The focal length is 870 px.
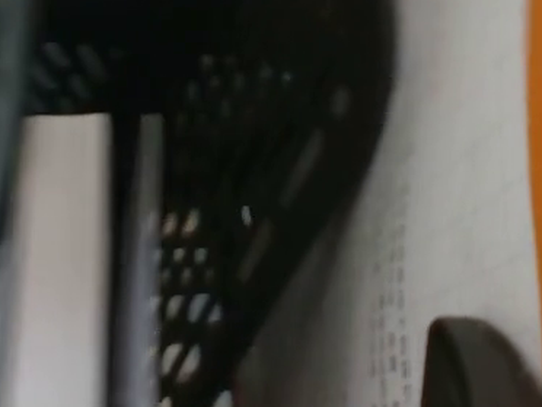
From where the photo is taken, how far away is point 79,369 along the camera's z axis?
159 millimetres

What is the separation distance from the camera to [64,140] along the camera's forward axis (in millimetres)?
172

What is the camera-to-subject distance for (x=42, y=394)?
0.508 feet

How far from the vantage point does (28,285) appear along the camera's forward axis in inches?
6.32
